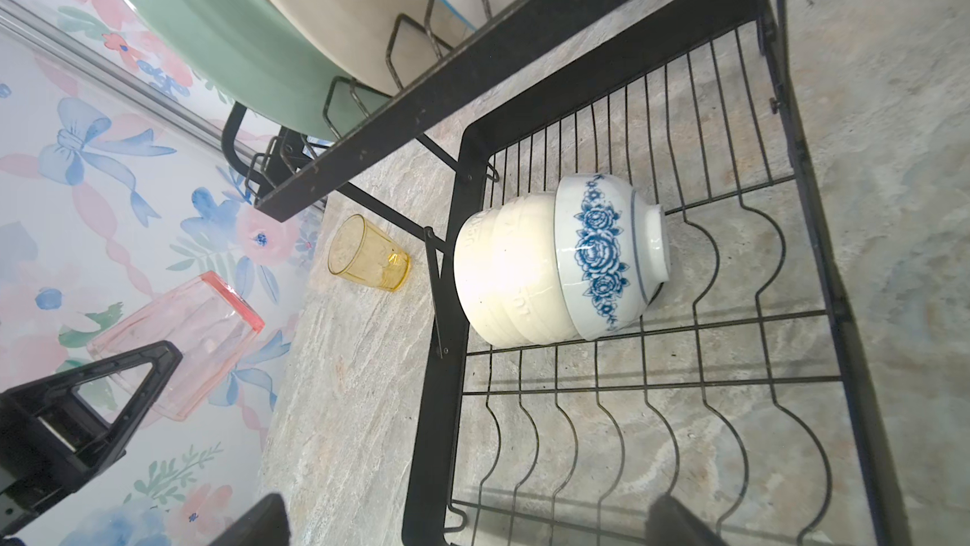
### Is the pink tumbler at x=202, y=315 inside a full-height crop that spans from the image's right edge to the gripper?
no

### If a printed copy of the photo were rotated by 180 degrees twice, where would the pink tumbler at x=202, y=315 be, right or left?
left

